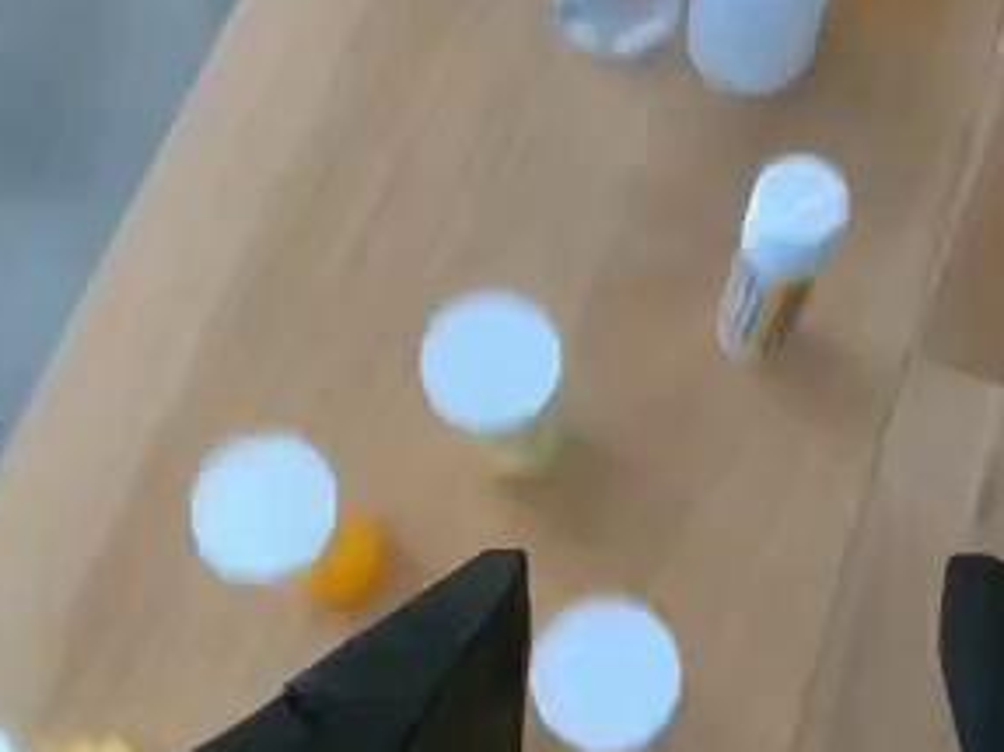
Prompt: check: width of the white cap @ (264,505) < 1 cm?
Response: no

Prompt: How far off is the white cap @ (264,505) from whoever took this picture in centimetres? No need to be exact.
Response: about 20 cm

